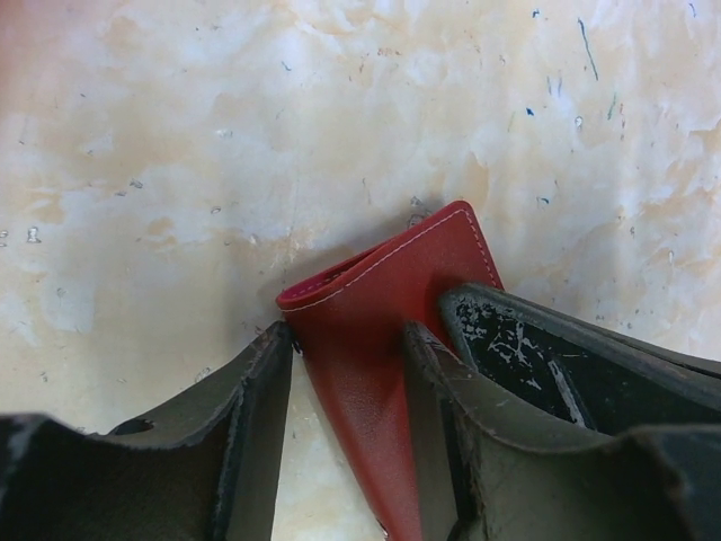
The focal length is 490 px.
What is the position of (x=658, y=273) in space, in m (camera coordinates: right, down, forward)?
(0.137, 0.001, 0.227)

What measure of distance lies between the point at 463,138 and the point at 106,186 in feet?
0.383

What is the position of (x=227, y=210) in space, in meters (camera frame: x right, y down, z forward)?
(-0.039, -0.018, 0.142)

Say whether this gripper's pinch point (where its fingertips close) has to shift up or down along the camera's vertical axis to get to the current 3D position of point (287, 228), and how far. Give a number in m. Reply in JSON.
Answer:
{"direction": "up", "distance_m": 0.032}

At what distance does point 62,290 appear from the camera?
0.126 m

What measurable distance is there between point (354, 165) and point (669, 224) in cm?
16.1

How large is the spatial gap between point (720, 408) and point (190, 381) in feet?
0.449

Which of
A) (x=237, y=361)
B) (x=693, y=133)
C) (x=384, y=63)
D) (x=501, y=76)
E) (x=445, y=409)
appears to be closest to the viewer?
(x=445, y=409)

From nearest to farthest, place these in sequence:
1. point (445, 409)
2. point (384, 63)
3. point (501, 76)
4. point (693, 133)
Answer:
1. point (445, 409)
2. point (384, 63)
3. point (501, 76)
4. point (693, 133)

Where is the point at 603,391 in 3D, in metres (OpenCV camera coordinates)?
(0.065, 0.033, 0.132)

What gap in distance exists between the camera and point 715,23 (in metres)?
0.225

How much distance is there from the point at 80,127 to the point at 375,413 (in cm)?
11.6

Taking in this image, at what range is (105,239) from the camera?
129 millimetres

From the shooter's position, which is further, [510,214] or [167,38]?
[510,214]

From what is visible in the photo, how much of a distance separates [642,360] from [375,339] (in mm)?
72

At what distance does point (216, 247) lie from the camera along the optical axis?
14.1 centimetres

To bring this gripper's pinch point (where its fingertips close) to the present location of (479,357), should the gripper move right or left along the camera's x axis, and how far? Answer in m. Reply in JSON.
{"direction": "right", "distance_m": 0.041}

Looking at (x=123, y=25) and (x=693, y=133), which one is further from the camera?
(x=693, y=133)

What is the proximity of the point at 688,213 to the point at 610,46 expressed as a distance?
0.294 feet

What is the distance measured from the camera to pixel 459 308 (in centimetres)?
15.1

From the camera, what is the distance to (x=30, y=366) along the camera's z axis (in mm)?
124

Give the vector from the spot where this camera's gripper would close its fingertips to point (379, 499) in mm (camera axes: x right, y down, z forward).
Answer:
(11, 56, 10)

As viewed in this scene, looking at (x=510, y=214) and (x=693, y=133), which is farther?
(x=693, y=133)

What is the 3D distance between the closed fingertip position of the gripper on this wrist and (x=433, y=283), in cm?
3.3

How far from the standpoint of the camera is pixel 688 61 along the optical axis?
22.0 cm

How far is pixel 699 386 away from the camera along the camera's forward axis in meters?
0.119

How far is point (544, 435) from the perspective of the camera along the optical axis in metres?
0.068
